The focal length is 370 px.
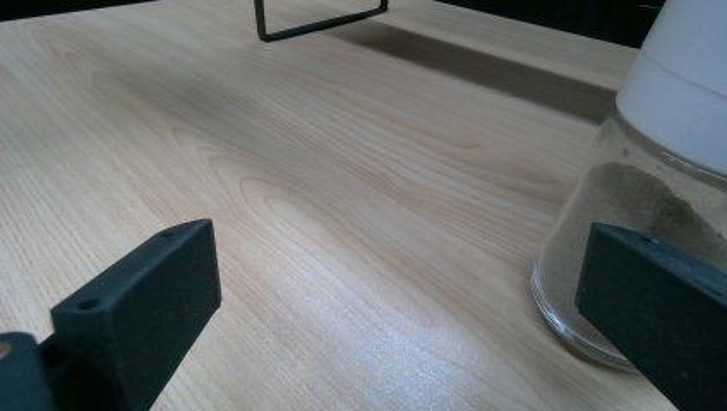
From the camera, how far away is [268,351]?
18.7 cm

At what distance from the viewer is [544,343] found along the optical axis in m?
0.199

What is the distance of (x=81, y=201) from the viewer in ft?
0.867

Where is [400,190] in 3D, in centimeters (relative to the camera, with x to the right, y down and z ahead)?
(2.9, -1.1, 29.2)

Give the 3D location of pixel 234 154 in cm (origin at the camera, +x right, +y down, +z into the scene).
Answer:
(-11.0, -4.3, 31.8)

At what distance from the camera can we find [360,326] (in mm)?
201

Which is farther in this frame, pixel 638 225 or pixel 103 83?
pixel 103 83

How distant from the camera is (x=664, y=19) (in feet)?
0.407

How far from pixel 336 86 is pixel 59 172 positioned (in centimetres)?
27.8

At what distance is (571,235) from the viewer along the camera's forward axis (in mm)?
175

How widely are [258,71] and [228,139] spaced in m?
0.161

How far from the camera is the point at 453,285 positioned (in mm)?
225

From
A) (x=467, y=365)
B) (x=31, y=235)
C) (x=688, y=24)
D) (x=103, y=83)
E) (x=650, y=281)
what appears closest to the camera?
(x=650, y=281)

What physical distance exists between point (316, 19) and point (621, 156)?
23.68 inches

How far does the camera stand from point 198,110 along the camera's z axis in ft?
1.222

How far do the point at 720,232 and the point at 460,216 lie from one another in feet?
0.516

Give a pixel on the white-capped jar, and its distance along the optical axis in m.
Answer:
(652, 197), 0.135 m

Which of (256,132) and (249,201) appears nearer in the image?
(249,201)
